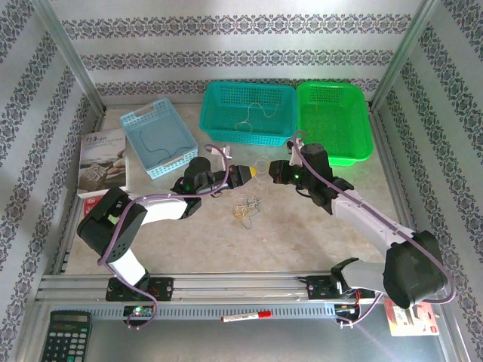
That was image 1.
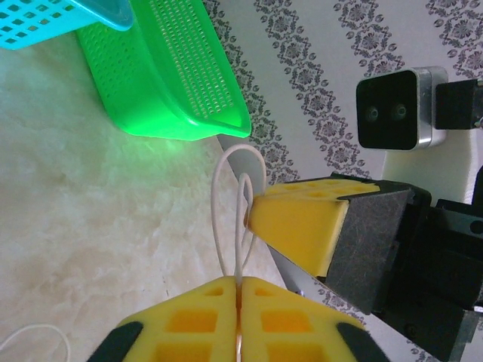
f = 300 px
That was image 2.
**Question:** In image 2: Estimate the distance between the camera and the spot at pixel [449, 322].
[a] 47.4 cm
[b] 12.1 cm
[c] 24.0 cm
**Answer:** b

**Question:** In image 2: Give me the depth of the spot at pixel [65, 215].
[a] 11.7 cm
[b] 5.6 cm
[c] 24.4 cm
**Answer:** c

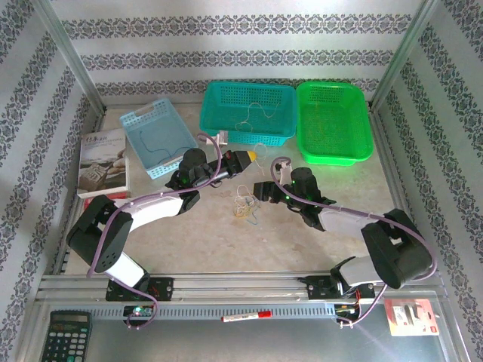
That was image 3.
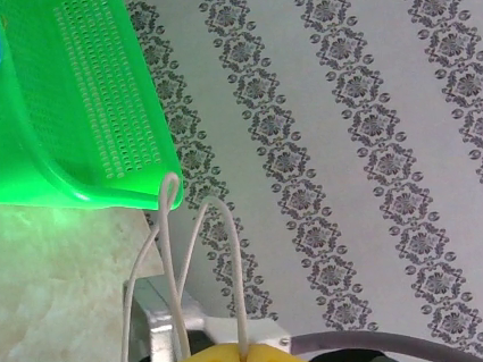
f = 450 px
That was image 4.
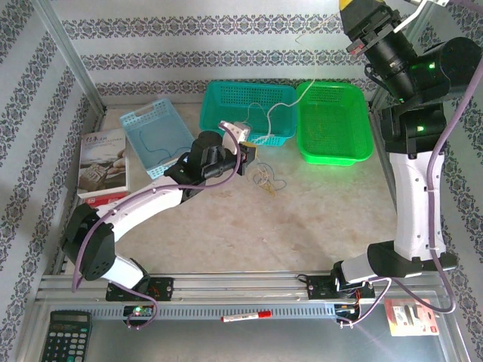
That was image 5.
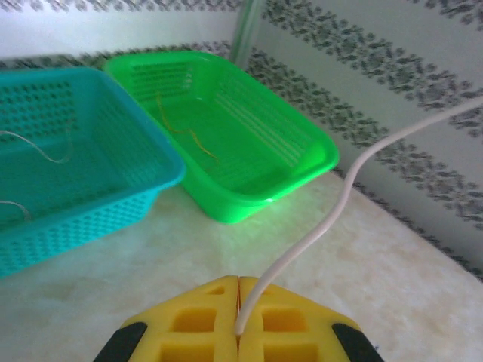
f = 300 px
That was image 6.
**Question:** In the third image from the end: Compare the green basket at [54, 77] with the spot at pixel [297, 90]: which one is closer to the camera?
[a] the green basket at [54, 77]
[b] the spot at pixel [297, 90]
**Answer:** a

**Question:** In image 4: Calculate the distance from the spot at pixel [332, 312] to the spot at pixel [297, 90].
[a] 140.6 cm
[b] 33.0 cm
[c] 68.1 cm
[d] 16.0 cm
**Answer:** b

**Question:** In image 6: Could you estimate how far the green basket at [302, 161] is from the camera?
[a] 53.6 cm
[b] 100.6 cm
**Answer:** a

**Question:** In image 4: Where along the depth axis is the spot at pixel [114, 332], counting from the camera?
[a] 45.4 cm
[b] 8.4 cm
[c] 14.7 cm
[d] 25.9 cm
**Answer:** a

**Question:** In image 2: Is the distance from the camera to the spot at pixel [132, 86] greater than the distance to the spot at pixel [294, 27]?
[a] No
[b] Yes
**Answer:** a

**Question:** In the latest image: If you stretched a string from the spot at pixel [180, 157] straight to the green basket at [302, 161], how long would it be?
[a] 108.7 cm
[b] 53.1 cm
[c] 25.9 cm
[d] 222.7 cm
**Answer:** c

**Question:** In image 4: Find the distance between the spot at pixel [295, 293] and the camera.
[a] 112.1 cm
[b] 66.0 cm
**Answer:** b

